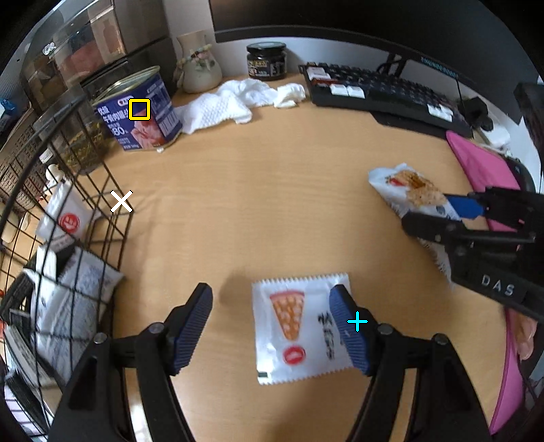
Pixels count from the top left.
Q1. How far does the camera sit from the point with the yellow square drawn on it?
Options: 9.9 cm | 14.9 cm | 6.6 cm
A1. 14.9 cm

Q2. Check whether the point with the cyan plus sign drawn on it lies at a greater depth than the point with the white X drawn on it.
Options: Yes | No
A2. No

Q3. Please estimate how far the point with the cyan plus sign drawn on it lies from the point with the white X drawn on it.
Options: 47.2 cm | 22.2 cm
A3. 22.2 cm

